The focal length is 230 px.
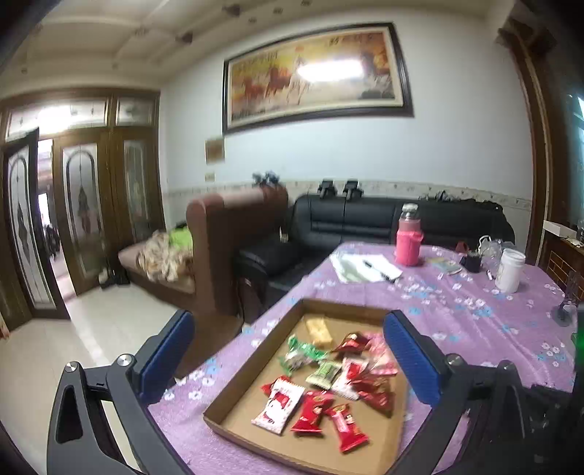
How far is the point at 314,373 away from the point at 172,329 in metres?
0.237

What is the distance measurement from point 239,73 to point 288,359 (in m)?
2.666

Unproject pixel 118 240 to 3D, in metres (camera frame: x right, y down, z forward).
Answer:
(-2.259, -0.068, 2.324)

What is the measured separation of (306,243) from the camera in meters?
1.701

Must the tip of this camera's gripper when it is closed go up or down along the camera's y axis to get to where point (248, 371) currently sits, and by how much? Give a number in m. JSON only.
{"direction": "down", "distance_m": 0.136}

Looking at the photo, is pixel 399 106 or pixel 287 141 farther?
pixel 287 141

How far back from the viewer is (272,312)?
441 millimetres

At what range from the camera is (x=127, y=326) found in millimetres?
1448

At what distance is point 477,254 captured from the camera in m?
0.529

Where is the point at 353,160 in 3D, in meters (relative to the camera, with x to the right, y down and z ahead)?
(0.529, -0.713, 1.729)

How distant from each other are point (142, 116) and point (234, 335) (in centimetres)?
326.7

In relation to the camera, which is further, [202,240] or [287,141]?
[287,141]

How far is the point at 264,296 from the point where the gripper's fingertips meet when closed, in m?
1.328

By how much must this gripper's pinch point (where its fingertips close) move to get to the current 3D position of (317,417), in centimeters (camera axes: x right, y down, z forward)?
(3.1, 15.8, 6.7)

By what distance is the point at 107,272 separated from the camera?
210.9cm

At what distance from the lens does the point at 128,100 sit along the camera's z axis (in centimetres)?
200.1

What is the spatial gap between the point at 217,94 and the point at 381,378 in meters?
2.855

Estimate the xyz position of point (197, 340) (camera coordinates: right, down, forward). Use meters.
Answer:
(-0.345, 0.354, 0.739)

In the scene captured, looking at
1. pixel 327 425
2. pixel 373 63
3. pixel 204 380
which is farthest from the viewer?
pixel 373 63

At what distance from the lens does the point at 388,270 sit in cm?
59.9

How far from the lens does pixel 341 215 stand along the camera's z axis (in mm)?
1624

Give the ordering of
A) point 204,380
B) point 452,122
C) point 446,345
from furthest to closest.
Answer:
point 452,122 → point 446,345 → point 204,380

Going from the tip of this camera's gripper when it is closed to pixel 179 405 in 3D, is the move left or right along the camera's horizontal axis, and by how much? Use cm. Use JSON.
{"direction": "left", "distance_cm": 14.3}

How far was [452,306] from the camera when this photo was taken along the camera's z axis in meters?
0.395

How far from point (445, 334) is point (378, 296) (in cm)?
18.7

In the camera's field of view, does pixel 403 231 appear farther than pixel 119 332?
No

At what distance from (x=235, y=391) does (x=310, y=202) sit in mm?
1631
